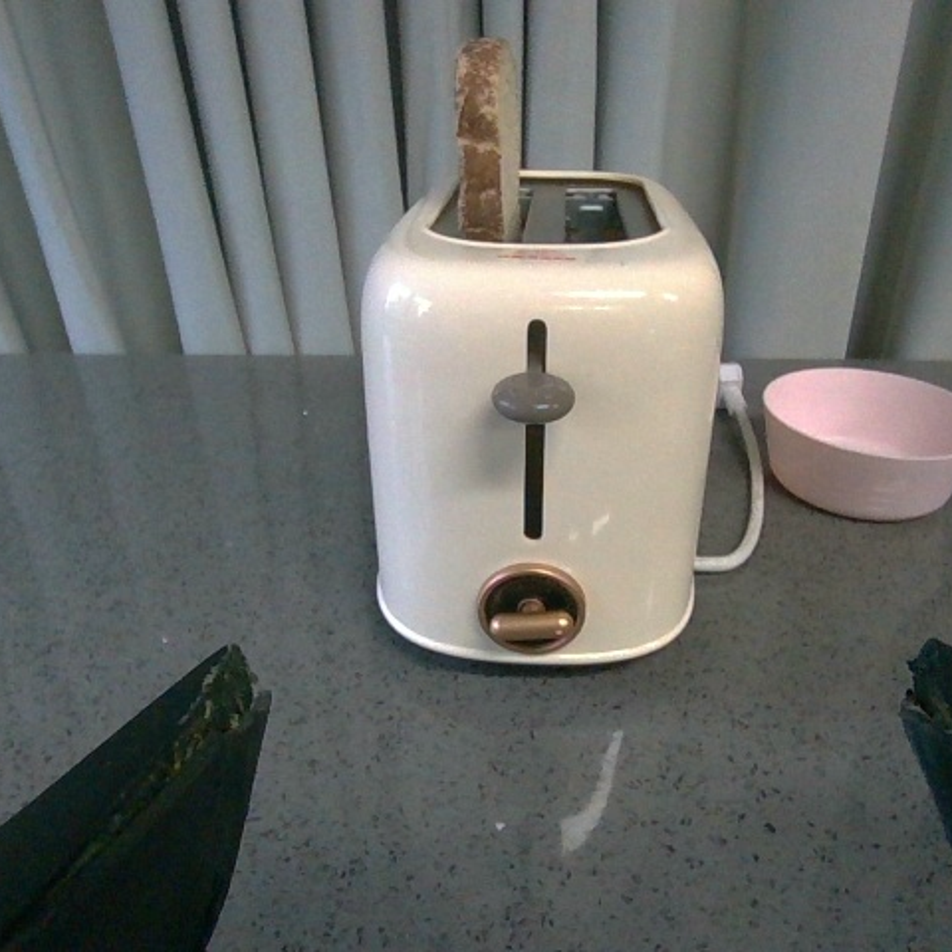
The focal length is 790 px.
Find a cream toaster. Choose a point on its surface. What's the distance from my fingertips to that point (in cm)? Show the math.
Where the fingertips would meet: pixel (567, 654), depth ≈ 10.2 cm
Cream toaster: pixel (540, 367), depth ≈ 24.4 cm
Ahead = object depth - fingertip depth = 24.4 - 10.2 = 14.2 cm
Right of the fingertips ≈ 0.4 cm
Down from the fingertips ≈ -5.8 cm
Distance = sqrt(ahead^2 + right^2 + down^2) = sqrt(14.2^2 + 0.4^2 + (-5.8)^2) = 15.3 cm
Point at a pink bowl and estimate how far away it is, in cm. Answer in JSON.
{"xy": [897, 421], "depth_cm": 46.8}
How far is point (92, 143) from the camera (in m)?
0.572
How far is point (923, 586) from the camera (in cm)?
36.6
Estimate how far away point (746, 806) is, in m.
0.262
